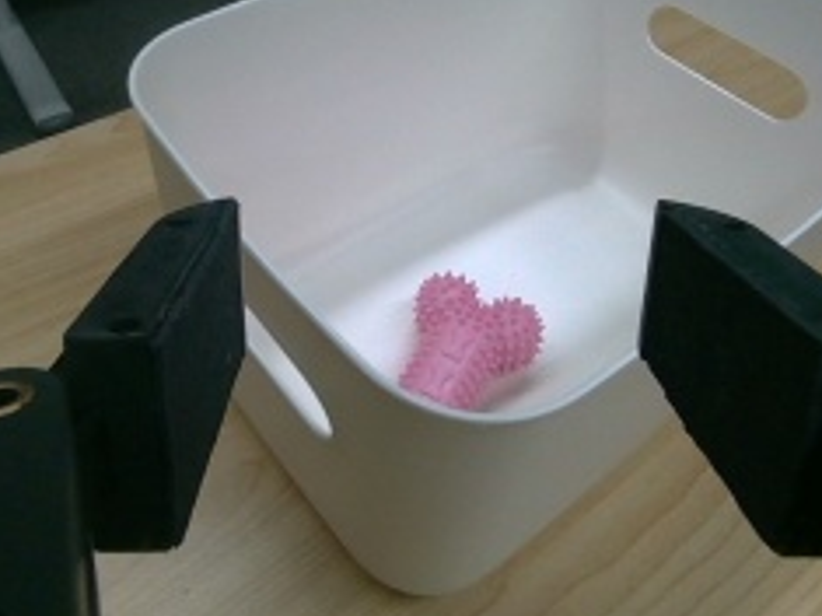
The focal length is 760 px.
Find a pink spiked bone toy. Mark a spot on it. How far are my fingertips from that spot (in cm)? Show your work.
Where the fingertips would meet: at (435, 264), depth ≈ 11.4 cm
Pink spiked bone toy: at (477, 337), depth ≈ 31.7 cm
Forward = object depth − fingertip depth = 31.7 − 11.4 = 20.3 cm
Right of the fingertips ≈ 3.5 cm
Down from the fingertips ≈ 4.4 cm
Distance = √(forward² + right² + down²) = √(20.3² + 3.5² + 4.4²) = 21.1 cm
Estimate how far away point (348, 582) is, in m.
0.279
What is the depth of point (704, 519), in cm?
30.3
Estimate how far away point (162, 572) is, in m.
0.276
